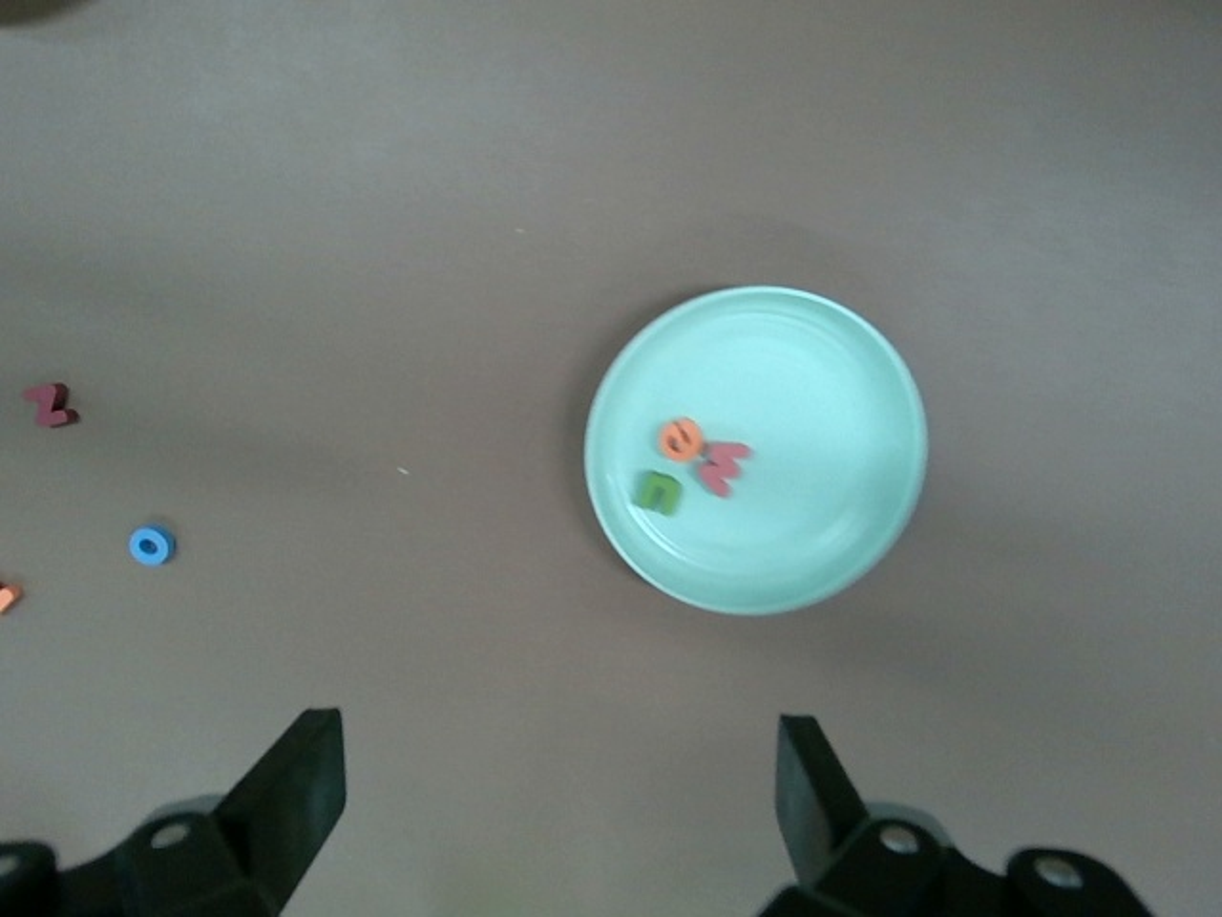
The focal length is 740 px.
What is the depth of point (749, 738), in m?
0.511
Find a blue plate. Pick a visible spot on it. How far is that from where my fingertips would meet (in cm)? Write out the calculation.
Where the fingertips would meet: pixel (567, 730), depth ≈ 16.4 cm
Blue plate: pixel (778, 373), depth ≈ 44.1 cm
Forward = object depth - fingertip depth = 44.1 - 16.4 = 27.7 cm
Right of the fingertips ≈ 10.7 cm
Down from the fingertips ≈ -11.2 cm
Distance = √(forward² + right² + down²) = √(27.7² + 10.7² + (-11.2)²) = 31.7 cm
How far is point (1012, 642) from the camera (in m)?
0.491
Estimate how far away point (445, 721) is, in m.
0.509
